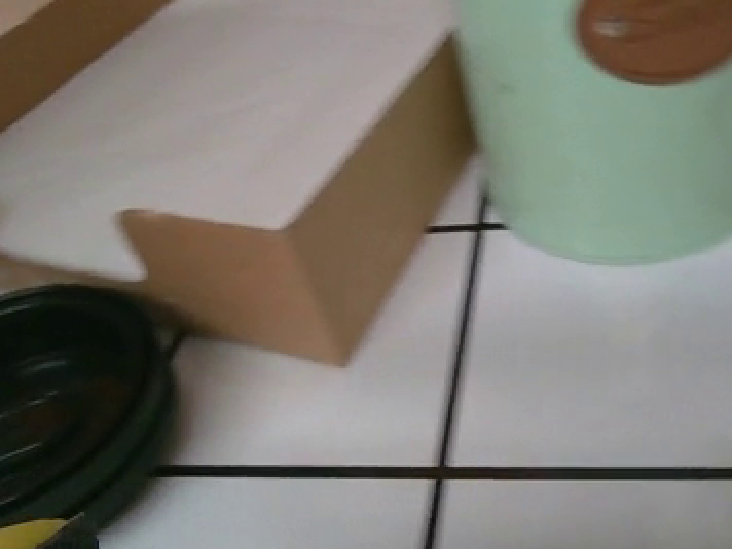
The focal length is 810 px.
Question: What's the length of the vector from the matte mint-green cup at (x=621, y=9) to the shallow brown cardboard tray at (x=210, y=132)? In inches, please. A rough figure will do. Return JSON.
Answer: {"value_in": 7}

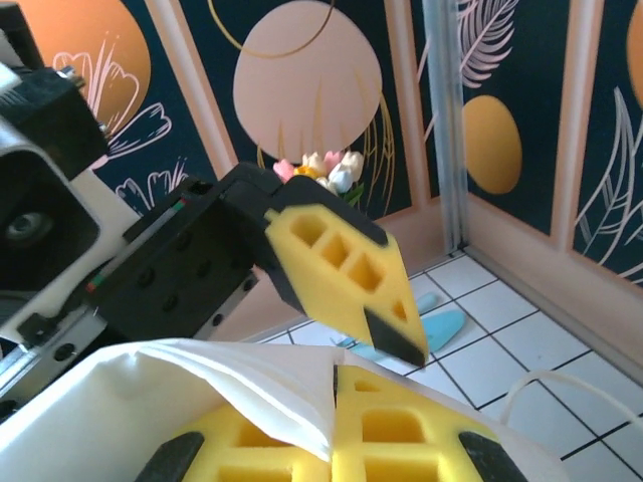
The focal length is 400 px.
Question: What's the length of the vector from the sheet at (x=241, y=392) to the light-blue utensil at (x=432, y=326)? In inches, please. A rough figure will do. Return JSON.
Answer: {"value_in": 26}

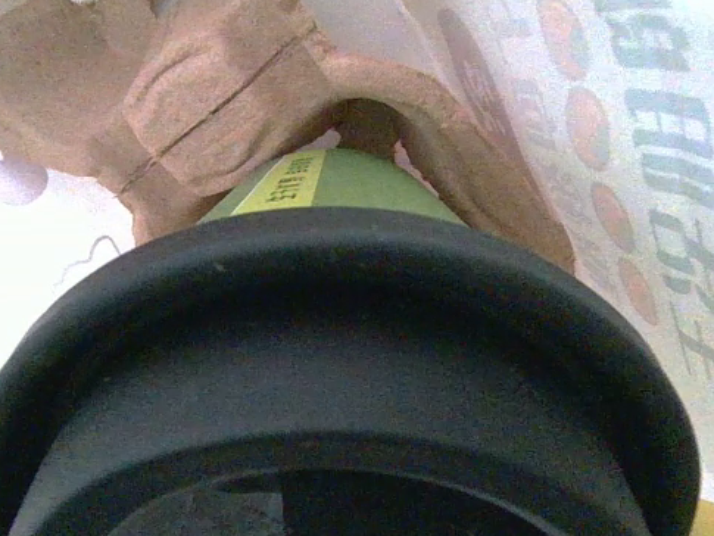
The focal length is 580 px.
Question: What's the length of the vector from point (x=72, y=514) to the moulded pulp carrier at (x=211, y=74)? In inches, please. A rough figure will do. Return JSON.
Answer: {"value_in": 4}

